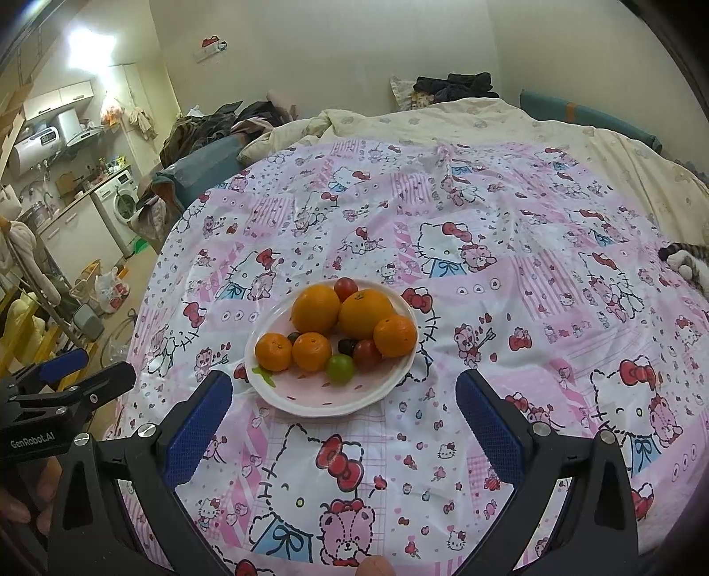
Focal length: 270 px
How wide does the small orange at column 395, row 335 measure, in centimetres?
4.2 cm
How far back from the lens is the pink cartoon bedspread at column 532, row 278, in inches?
11.5 in
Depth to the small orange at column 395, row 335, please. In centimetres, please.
25.4 cm
